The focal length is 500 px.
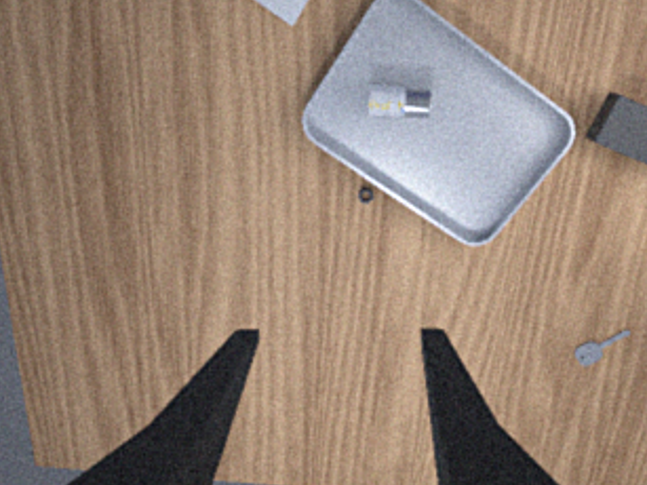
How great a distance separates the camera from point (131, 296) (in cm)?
53.0

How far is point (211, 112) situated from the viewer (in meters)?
0.445

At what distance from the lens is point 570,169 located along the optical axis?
16.71 inches

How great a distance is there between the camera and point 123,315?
1.774 feet

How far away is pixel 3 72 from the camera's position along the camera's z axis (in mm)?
454

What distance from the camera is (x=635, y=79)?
38.7 cm

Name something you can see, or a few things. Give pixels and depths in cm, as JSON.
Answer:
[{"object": "key", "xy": [595, 351], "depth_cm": 49.1}, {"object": "battery", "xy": [399, 102], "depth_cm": 39.3}, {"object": "block", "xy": [643, 133], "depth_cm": 38.3}, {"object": "tray", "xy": [466, 129], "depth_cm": 41.9}]

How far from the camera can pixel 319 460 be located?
591 mm
